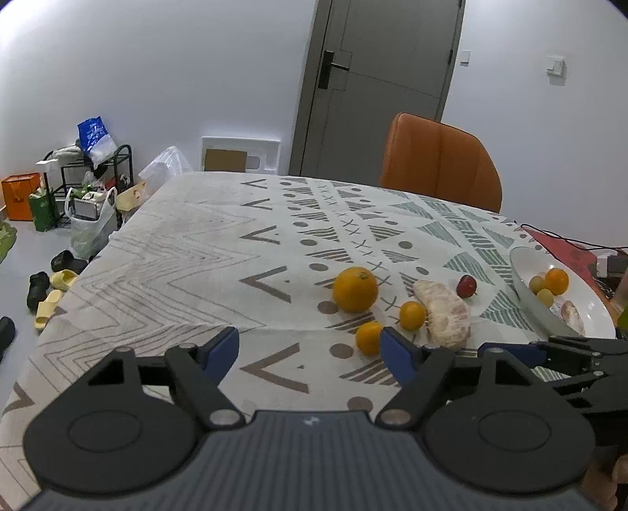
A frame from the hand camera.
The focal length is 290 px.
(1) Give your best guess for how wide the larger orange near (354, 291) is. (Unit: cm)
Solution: 3.8
